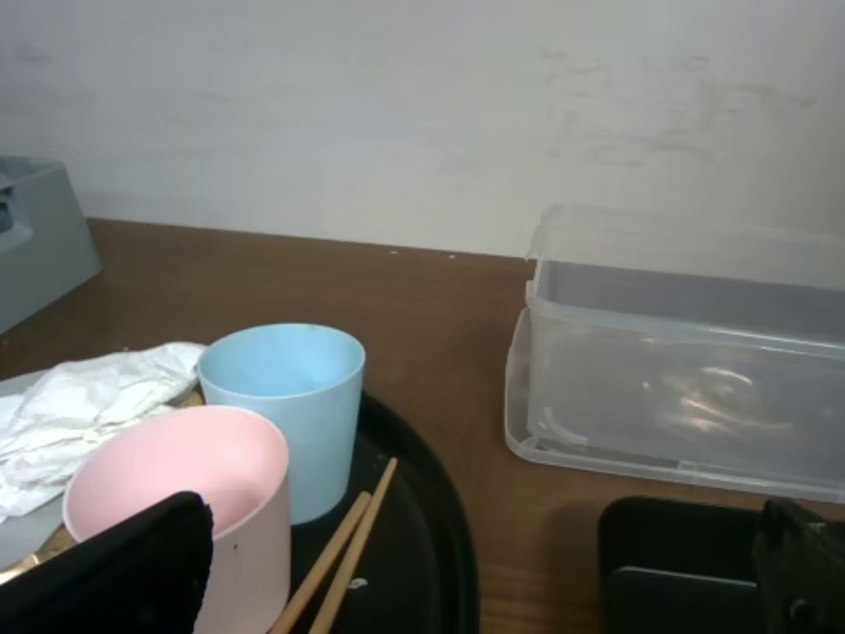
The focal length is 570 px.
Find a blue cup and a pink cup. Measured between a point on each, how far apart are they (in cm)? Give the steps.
Blue cup: pixel (282, 370), depth ≈ 31.0 cm
Pink cup: pixel (208, 449), depth ≈ 24.4 cm
Difference in the image plane ≈ 2.9 cm
Depth difference = 31.0 - 24.4 = 6.6 cm
Total distance = sqrt(difference in the image plane^2 + depth difference^2) = sqrt(2.9^2 + 6.6^2) = 7.2 cm
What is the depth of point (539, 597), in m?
0.274
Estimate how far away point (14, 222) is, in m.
0.464
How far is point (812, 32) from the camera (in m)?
0.509
